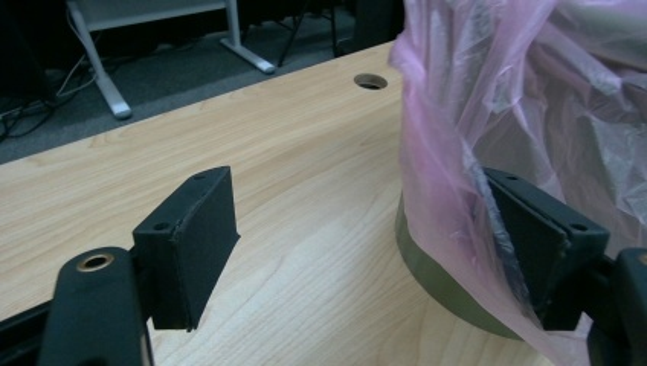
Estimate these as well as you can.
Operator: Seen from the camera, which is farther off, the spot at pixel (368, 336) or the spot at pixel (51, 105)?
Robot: The spot at pixel (51, 105).
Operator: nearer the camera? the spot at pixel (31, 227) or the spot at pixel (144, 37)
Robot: The spot at pixel (31, 227).
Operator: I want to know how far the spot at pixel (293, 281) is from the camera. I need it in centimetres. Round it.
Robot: About 24 cm.
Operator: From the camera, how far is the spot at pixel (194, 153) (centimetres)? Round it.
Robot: About 34 cm.
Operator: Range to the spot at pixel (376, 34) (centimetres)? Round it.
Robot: About 147 cm.
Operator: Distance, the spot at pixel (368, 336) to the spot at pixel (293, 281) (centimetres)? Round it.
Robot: About 6 cm.
